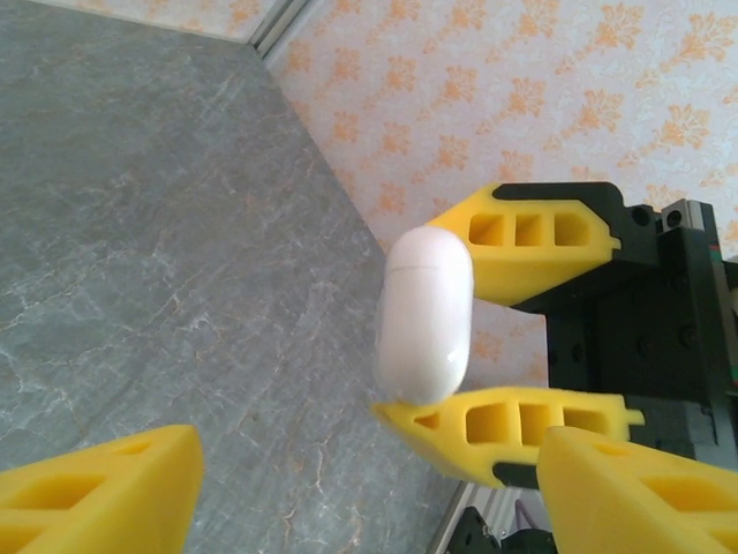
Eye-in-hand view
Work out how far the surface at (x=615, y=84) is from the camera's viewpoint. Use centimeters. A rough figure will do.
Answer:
55 centimeters.
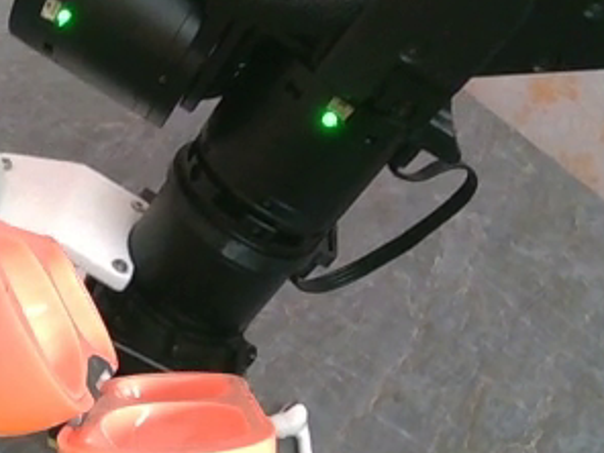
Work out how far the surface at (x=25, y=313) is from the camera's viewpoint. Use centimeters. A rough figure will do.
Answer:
7 centimeters.
